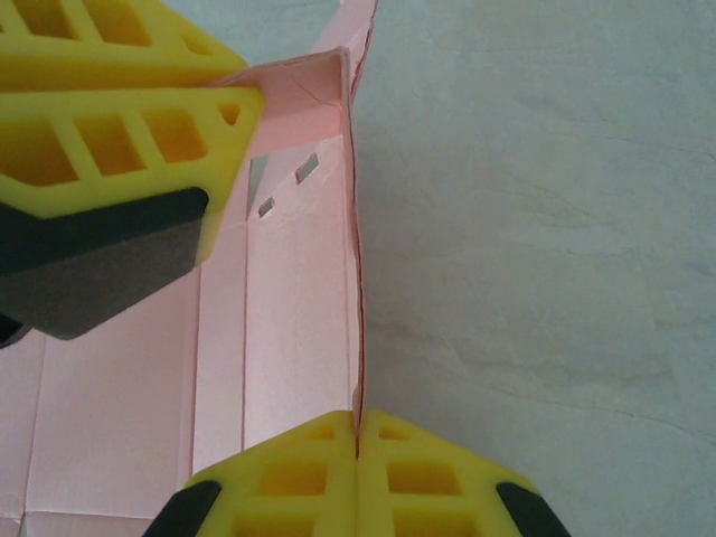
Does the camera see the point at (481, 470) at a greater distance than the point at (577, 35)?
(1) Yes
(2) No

2

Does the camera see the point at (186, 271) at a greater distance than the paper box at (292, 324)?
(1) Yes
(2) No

2

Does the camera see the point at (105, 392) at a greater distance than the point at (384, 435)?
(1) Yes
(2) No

1

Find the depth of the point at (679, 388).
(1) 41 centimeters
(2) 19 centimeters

2

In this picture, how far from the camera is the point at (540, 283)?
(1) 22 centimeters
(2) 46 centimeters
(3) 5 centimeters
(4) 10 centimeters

1

